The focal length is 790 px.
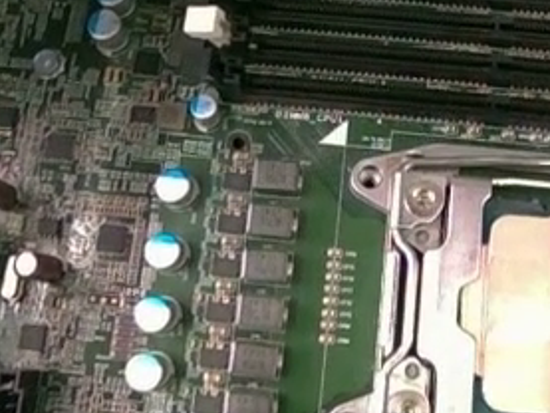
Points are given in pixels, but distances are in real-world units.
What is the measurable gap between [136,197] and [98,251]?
0.049ft

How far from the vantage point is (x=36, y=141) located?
19.4 centimetres

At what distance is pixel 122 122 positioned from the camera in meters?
0.193

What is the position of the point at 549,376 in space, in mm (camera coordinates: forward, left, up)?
(166, -58, -36)

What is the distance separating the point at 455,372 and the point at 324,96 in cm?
7.0

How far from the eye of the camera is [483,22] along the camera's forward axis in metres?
0.186

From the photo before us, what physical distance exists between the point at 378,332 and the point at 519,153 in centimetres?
5.3

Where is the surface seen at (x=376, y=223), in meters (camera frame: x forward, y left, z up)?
(0.183, -0.024, -0.004)

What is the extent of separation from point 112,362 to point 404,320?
66mm

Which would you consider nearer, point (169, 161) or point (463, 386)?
point (463, 386)

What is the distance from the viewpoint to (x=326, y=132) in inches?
7.42

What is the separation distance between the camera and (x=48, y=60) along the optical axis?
19.6cm

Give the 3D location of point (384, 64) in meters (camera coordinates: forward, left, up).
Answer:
(0.188, -0.026, 0.034)

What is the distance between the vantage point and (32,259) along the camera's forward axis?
17.7 cm

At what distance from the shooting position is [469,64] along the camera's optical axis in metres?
0.186

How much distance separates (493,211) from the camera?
177 mm

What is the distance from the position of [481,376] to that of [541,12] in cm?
8.8

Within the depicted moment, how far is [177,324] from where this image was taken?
0.182 metres
